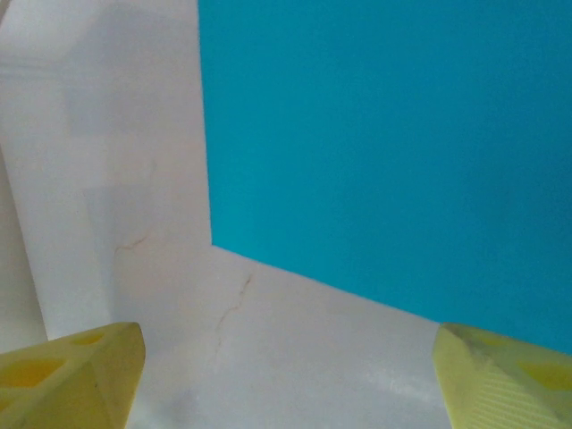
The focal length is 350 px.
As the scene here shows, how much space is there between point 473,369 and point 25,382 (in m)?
0.094

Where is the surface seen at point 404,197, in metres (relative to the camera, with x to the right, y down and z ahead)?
(0.046, -0.006, 0.133)

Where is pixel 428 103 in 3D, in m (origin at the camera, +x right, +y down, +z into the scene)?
(0.050, -0.039, 0.121)

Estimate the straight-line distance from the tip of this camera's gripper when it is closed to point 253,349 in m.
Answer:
0.135

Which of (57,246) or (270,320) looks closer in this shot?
(270,320)

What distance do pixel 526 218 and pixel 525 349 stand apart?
5.0 cm

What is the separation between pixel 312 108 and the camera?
0.505 ft

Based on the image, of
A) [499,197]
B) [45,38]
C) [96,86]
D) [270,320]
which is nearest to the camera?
[499,197]

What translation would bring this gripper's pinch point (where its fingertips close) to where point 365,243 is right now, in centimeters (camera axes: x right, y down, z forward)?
(3.3, -2.1, 5.5)

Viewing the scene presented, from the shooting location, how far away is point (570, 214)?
101mm

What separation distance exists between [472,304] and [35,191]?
57.6 cm

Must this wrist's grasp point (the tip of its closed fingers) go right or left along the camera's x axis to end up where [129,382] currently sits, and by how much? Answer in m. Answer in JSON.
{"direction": "left", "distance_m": 0.040}

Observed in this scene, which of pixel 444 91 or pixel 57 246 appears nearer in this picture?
pixel 444 91

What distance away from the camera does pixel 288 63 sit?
15.8 cm

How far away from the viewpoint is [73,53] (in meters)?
0.317

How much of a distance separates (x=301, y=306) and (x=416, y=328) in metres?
0.061

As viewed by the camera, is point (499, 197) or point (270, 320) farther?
point (270, 320)

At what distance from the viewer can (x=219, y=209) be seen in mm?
213

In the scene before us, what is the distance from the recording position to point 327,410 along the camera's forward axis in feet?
0.603

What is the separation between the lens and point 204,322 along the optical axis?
0.826 ft

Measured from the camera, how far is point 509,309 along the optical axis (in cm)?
11.6

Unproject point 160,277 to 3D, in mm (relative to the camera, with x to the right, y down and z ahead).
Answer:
(-100, 51, 284)

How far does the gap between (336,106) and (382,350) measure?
107mm

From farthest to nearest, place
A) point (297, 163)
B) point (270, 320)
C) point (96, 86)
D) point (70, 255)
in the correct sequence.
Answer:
1. point (70, 255)
2. point (96, 86)
3. point (270, 320)
4. point (297, 163)

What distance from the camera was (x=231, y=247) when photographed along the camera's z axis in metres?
0.212

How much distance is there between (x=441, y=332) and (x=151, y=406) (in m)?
0.359

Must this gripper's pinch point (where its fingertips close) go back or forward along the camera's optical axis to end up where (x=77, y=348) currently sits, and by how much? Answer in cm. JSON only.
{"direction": "back", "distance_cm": 1.9}
